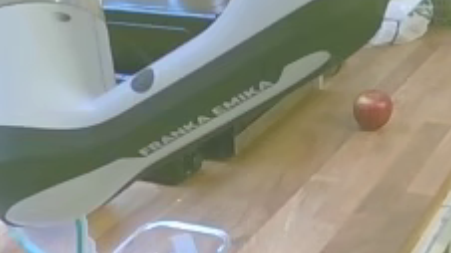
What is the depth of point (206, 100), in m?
0.396
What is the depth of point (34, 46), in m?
0.438
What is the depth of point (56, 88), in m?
0.433
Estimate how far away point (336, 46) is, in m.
0.385
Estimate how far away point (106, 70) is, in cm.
46.4
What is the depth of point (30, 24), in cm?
44.1
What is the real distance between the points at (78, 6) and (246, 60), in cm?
12.9
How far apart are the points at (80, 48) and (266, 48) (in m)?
0.124
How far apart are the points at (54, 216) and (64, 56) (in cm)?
9.1
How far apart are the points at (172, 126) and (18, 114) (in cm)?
8.6
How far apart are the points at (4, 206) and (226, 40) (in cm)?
15.7
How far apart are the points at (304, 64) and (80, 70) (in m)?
0.129
